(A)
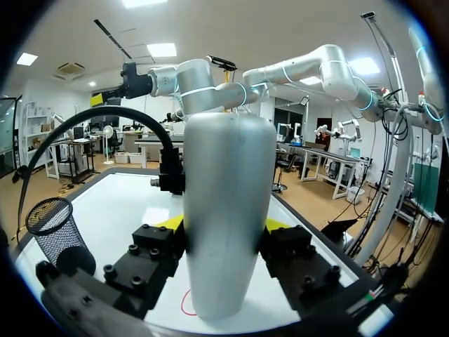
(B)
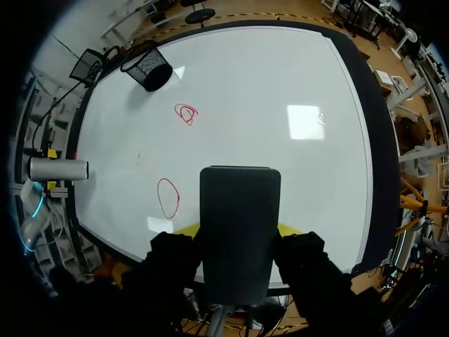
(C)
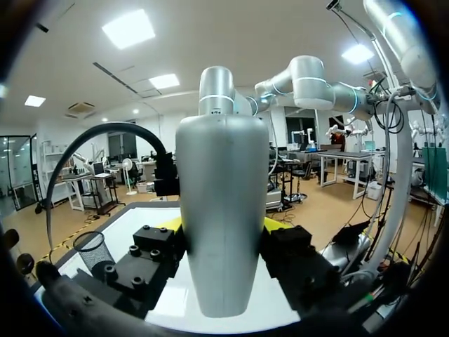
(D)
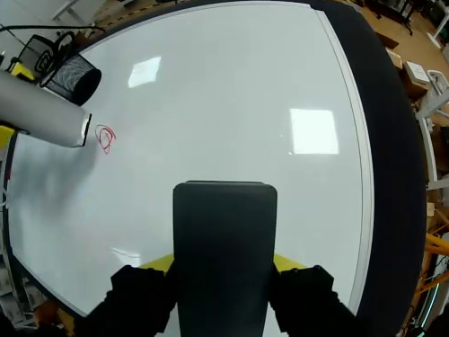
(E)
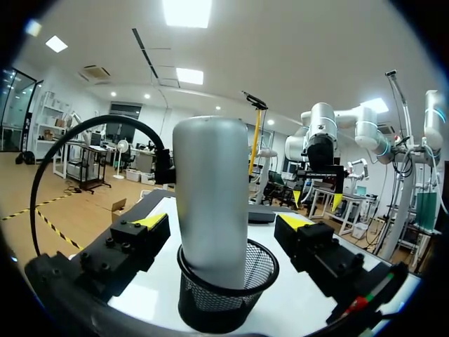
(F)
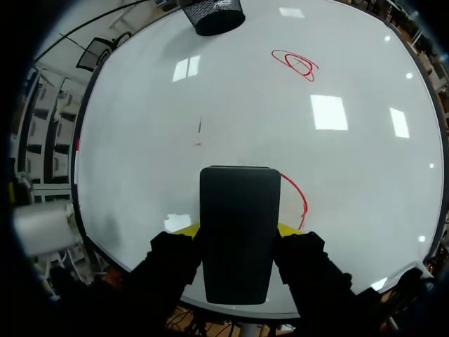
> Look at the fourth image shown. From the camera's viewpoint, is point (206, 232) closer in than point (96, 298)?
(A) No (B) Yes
B
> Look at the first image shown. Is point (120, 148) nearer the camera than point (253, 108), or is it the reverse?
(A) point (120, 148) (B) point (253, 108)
A
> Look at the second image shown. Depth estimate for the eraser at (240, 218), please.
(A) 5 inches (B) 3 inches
B
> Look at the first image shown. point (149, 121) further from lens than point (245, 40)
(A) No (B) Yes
A
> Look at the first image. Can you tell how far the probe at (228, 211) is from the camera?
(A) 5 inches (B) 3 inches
B
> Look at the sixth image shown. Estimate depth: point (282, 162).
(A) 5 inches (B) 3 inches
A
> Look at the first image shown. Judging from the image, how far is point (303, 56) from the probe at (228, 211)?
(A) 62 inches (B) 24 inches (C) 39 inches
B
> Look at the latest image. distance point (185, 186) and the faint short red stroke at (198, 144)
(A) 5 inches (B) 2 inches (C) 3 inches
B
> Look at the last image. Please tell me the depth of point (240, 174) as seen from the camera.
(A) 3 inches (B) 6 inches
A
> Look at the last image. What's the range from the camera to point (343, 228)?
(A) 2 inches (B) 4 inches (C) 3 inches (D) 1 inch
B
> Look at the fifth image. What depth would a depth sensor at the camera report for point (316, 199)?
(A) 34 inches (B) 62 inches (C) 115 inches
C
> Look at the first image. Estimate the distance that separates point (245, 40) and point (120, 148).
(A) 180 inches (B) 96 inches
A
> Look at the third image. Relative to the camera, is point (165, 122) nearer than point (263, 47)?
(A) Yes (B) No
B
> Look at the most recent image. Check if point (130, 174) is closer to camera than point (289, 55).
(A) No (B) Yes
A
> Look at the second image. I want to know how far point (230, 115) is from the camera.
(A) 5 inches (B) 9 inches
B
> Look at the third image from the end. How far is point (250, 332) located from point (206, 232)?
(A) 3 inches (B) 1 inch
A
